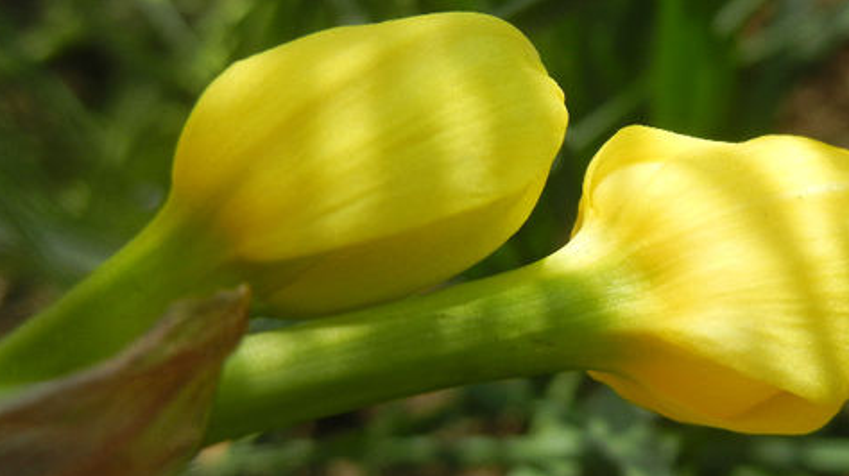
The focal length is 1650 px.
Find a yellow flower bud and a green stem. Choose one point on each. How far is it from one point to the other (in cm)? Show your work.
Yellow flower bud: pixel (369, 160), depth ≈ 9.4 cm
Green stem: pixel (416, 346), depth ≈ 9.8 cm
Offset in the image plane ≈ 1.1 cm
Depth offset = 9.8 − 9.4 = 0.4 cm
Distance = √(offset in the image plane² + depth offset²) = √(1.1² + 0.4²) = 1.2 cm
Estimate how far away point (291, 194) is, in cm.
9.5
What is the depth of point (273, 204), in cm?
9.6
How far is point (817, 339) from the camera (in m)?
0.10
